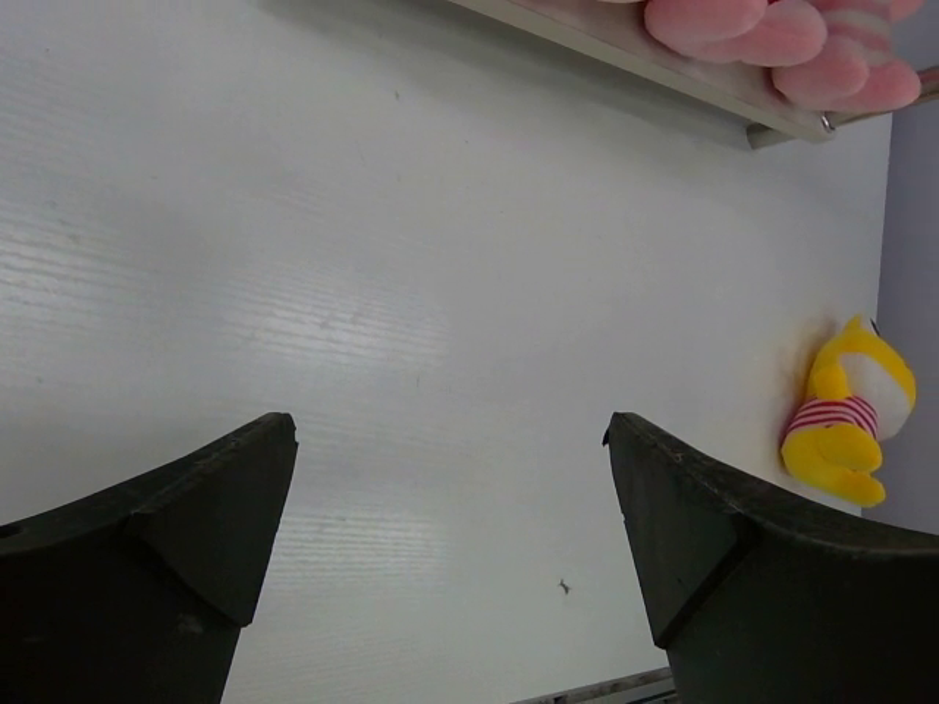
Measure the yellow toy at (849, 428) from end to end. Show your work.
Physical span ≈ 16.4 cm
Edge pixels: (824, 490), (885, 341)
Span in pixels = √((885 − 824)² + (490 − 341)²) = 161 px
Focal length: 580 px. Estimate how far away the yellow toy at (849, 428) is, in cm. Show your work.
Depth = focal length × physical span ÷ span in pixels = 580 × 16.4 ÷ 161 = 59.1 cm
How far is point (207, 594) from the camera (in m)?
0.100
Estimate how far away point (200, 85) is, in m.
0.246
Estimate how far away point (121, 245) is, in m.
0.228
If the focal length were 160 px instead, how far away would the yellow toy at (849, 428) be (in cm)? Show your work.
Depth = focal length × physical span ÷ span in pixels = 160 × 16.4 ÷ 161 = 16.3 cm
